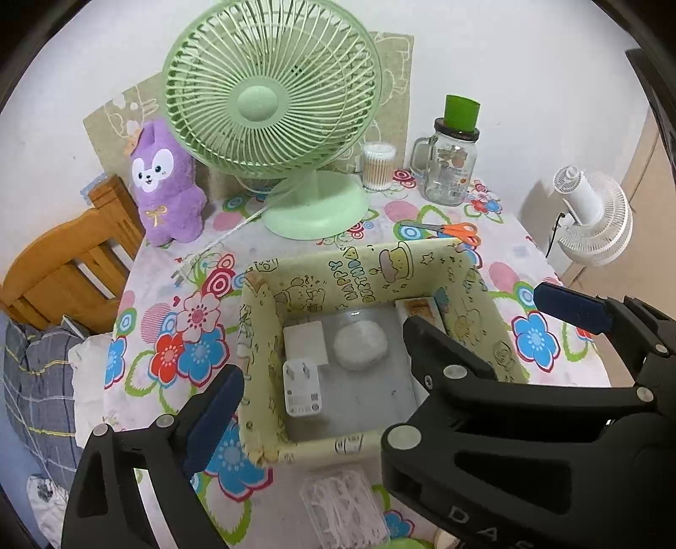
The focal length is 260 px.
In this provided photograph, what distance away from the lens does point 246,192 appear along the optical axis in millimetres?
449

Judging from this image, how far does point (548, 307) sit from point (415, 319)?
9.8 centimetres

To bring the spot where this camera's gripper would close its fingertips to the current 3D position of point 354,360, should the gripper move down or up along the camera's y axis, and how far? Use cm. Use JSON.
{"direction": "down", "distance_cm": 2.6}

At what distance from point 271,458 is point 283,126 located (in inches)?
9.99

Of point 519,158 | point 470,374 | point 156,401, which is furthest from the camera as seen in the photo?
point 519,158

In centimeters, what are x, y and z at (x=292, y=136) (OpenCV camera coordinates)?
(-4.4, -14.6, 20.3)

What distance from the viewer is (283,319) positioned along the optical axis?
0.27m

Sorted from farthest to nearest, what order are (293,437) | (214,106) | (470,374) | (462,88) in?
(462,88)
(293,437)
(214,106)
(470,374)

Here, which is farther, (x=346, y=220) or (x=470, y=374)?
(x=346, y=220)

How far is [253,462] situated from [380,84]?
311 millimetres

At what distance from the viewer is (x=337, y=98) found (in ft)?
0.57

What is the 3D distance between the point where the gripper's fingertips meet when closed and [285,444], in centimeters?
6.5

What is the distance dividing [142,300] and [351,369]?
333 millimetres

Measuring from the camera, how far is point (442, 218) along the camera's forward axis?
15.15 inches

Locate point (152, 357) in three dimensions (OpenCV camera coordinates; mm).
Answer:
(-247, 81, 267)

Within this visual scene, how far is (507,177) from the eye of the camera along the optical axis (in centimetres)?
53.7

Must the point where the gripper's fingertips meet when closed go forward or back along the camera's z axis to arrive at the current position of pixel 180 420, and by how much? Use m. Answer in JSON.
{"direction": "back", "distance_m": 0.059}

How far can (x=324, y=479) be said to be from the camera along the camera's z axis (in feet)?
0.61

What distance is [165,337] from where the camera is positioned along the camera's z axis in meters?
0.28

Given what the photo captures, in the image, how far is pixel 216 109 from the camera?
16.4 cm

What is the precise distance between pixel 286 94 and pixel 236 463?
33.8 cm

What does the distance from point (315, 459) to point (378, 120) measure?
49.7cm

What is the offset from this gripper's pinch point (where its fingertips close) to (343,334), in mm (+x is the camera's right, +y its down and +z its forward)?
(2, 4, 123)

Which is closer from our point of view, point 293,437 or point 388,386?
point 293,437

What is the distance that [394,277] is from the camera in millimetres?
243

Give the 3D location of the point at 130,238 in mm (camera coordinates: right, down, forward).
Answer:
(-441, -120, 402)

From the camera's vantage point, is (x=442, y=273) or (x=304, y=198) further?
(x=304, y=198)
